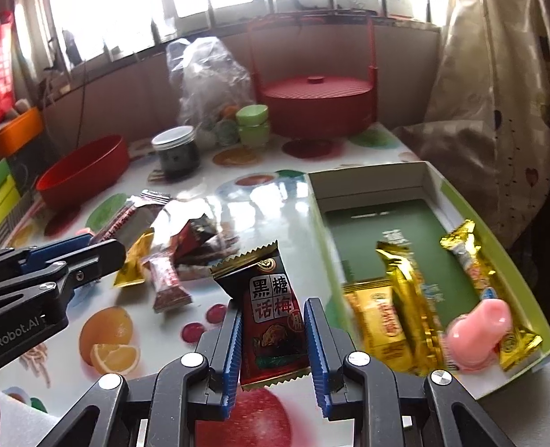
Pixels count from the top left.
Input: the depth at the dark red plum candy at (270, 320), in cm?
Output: 10.7
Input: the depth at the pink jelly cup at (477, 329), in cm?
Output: 13.0
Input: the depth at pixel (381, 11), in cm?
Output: 49.7
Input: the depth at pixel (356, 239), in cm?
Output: 25.0
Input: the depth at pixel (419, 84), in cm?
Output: 58.8
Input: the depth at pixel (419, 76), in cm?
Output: 57.8
